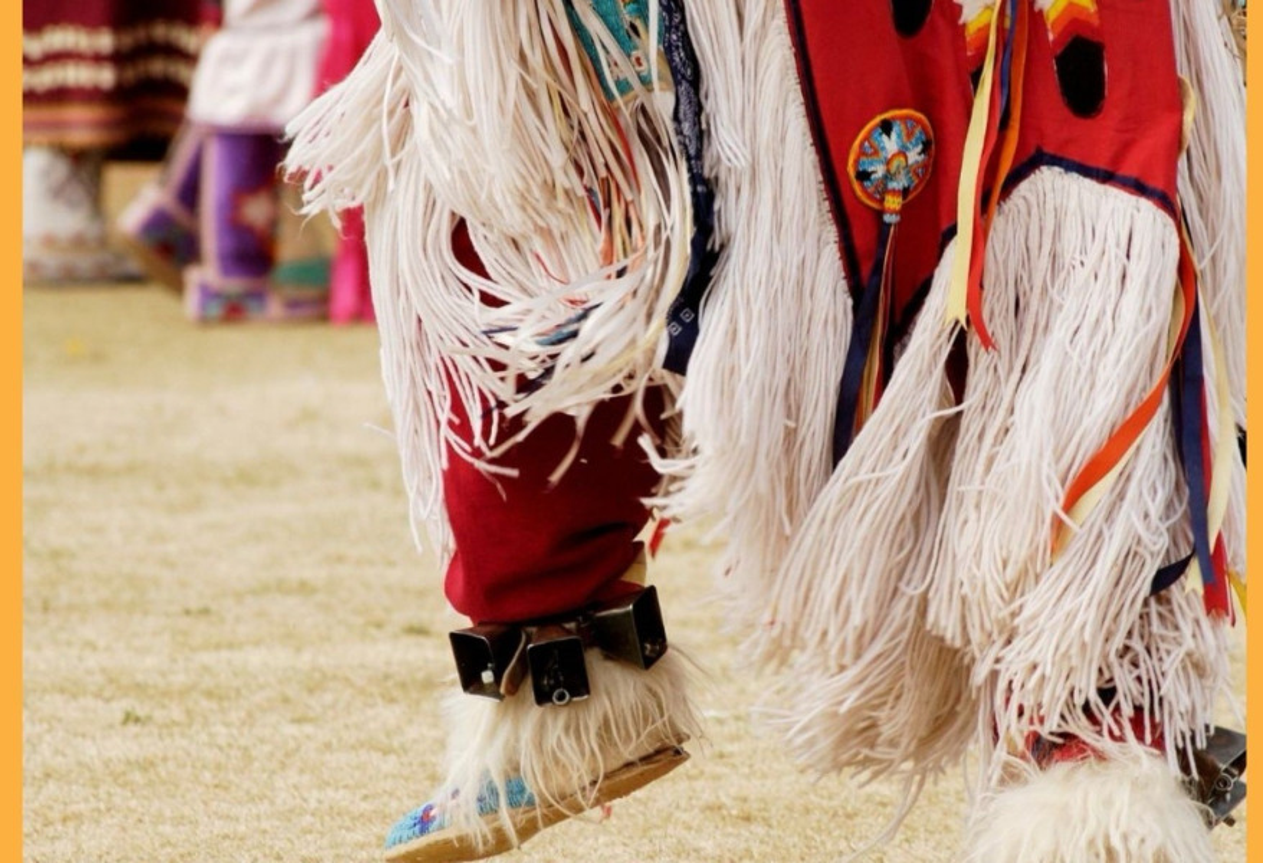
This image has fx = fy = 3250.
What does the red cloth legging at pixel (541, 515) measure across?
0.6 feet.
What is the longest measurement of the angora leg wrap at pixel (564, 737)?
0.6 feet.
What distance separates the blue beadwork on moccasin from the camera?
8.2 feet.
